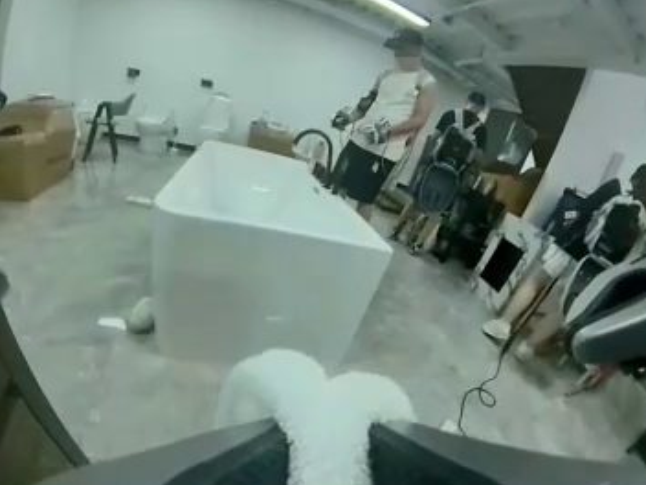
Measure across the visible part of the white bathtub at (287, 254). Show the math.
Physical span: about 72.8 cm
Opposite edges: (155, 250), (388, 258)
Apparent span = sqrt((388 - 155)^2 + (258 - 250)^2) = 233 px
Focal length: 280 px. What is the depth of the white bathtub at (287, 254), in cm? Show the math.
Depth = focal length * physical span / apparent span = 280 * 72.8 / 233 = 87.5 cm
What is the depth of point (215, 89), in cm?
326.7
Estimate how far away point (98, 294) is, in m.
0.948
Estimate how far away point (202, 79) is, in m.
3.148
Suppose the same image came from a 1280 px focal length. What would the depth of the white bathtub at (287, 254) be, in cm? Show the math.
Depth = focal length * physical span / apparent span = 1280 * 72.8 / 233 = 399.9 cm
